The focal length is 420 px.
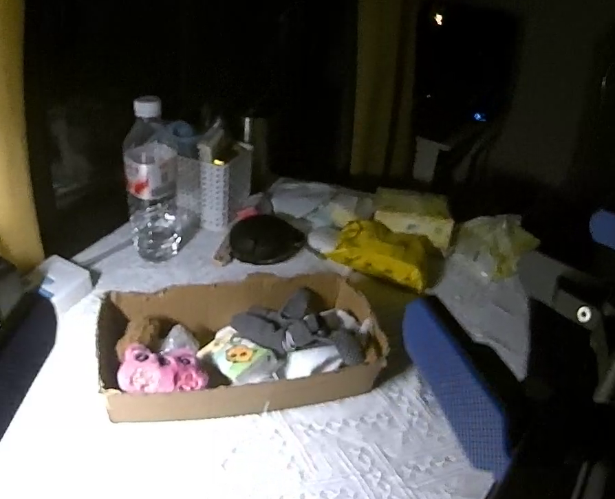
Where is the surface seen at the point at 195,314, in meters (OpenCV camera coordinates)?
(-0.118, 0.072, 0.440)

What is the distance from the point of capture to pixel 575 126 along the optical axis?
1850 mm

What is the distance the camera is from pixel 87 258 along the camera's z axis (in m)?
0.533

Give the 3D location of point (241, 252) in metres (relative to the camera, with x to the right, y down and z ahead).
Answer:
(-0.087, 0.004, 0.559)

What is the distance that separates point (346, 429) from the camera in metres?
0.385

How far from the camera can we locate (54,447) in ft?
0.985

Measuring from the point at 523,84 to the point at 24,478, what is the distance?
2.320 m

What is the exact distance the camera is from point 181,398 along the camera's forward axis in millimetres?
326

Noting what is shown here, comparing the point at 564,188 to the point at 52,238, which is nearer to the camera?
the point at 52,238

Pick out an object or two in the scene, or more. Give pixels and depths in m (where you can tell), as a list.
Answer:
- black round pouch (265,238): 0.570 m
- water bottle (153,183)
- shallow cardboard box (244,400): 0.356 m

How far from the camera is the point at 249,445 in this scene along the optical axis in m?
0.356

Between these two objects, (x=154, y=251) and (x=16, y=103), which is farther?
(x=154, y=251)

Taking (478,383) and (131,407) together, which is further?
(131,407)

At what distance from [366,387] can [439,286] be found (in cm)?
23.4

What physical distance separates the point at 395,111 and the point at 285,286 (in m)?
0.743

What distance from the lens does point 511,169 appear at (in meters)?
2.079

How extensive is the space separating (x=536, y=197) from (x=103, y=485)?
2.365 metres

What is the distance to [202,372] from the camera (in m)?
0.349
